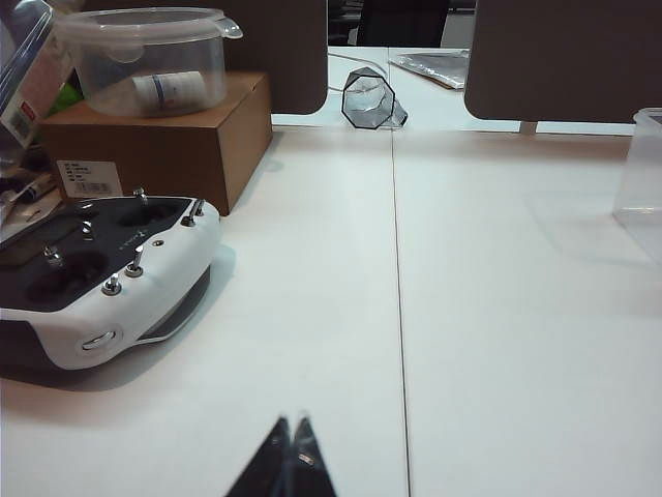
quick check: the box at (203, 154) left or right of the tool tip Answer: left
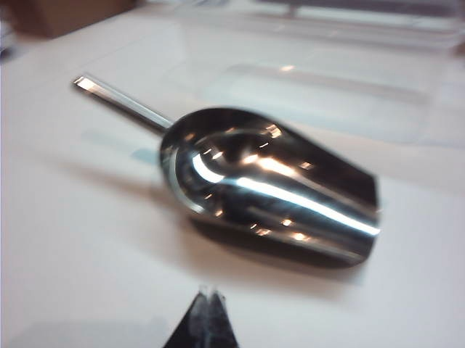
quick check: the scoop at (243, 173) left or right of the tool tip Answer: right
